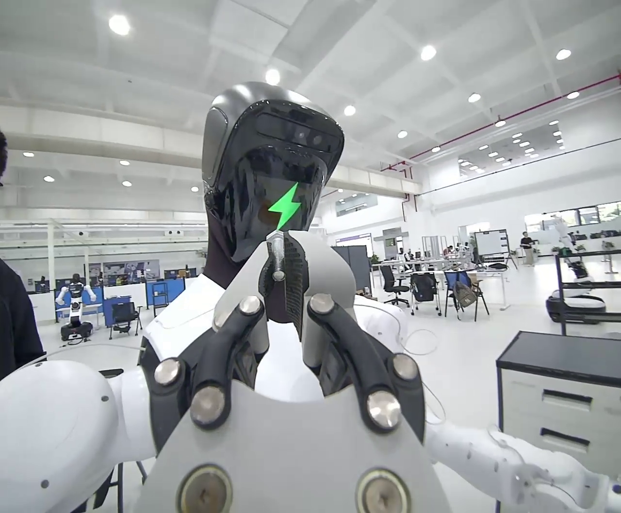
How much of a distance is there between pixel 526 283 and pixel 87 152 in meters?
8.655

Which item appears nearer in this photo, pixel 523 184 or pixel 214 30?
pixel 214 30

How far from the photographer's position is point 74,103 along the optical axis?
383.8cm

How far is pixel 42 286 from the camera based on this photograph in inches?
200.61

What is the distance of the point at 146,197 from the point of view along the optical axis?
228.48 inches

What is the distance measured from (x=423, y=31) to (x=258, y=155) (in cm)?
477.7

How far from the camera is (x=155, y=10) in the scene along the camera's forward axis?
2.826 m

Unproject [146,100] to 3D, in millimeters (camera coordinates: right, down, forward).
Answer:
(-2745, -2679, 4131)

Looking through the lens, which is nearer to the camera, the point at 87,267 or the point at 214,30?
the point at 214,30

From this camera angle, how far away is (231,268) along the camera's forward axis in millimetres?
308

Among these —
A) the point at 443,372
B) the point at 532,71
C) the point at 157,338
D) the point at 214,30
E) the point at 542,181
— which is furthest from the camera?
the point at 542,181

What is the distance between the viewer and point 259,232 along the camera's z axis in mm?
287

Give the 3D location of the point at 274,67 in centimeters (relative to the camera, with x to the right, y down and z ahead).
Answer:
(-39.7, -312.3, 393.3)

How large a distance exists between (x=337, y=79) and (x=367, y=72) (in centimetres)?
53.9

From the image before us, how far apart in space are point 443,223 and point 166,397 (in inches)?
310.77

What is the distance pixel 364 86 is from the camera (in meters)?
4.296

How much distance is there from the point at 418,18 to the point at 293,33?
6.054ft

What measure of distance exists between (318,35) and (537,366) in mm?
4759

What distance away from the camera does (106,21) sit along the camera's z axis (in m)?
2.789

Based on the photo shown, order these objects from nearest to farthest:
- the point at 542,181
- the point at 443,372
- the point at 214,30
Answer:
the point at 443,372 < the point at 214,30 < the point at 542,181

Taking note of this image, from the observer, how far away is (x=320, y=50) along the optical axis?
144.50 inches

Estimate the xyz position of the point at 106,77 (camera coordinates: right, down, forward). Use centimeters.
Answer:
(-304.5, -272.6, 353.6)

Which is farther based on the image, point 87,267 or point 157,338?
point 87,267
